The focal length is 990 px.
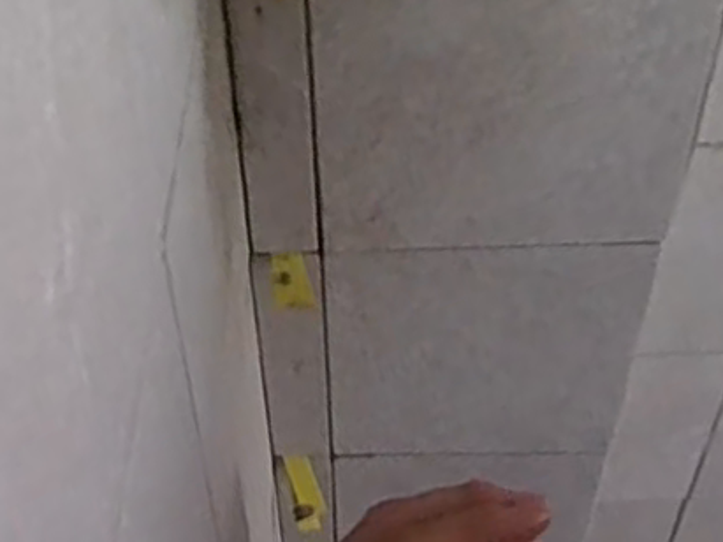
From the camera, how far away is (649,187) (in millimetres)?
423

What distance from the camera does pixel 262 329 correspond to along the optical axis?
0.477 metres

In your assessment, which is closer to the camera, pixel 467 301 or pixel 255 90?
pixel 255 90

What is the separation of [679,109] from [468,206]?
3.57 inches

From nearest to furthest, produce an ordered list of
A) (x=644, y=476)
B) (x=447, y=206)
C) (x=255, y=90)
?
1. (x=255, y=90)
2. (x=447, y=206)
3. (x=644, y=476)

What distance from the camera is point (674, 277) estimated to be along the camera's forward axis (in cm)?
55.1

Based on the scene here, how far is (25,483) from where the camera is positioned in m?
0.115

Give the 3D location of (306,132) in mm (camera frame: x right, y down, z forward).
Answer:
(-22, -56, 400)

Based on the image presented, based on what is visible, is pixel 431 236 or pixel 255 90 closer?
pixel 255 90

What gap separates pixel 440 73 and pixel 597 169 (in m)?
0.081

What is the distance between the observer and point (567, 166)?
0.414 m

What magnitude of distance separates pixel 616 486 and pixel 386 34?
43.4 centimetres

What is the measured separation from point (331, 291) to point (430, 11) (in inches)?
5.65

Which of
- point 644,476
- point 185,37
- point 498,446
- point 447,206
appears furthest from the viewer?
point 644,476

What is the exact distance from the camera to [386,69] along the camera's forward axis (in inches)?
15.04

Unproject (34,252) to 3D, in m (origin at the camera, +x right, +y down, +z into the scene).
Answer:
(-0.040, -0.002, 0.120)

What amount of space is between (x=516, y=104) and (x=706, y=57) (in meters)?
0.071

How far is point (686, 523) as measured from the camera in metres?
0.726

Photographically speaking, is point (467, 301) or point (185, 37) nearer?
point (185, 37)

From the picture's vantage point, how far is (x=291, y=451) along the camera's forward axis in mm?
538

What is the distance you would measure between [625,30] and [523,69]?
0.038 m

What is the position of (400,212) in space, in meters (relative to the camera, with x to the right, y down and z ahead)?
(0.016, -0.025, 0.427)

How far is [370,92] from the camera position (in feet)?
1.273
